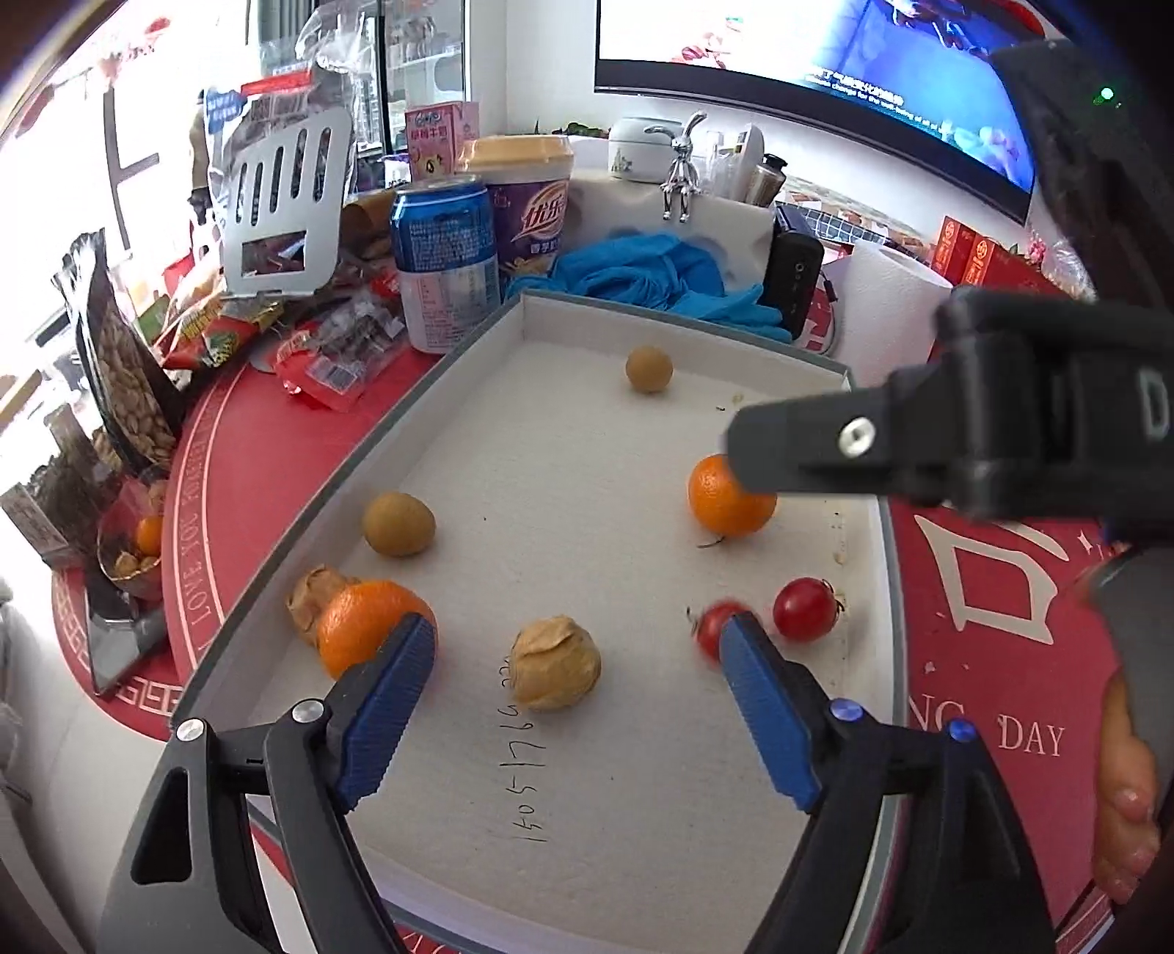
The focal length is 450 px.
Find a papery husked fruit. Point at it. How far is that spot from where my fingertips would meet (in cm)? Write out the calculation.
Where the fingertips would meet: pixel (576, 617), depth ~ 13.1 cm
Papery husked fruit: pixel (556, 663), depth ~ 11.8 cm
Ahead = object depth - fingertip depth = 11.8 - 13.1 = -1.3 cm
Right of the fingertips ~ -0.5 cm
Down from the fingertips ~ 1.0 cm
Distance = sqrt(ahead**2 + right**2 + down**2) = sqrt((-1.3)**2 + (-0.5)**2 + 1.0**2) = 1.7 cm
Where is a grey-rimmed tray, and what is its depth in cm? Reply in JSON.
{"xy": [470, 353], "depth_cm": 22.2}
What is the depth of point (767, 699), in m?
0.081
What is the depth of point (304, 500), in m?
0.192
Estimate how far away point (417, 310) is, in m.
0.243
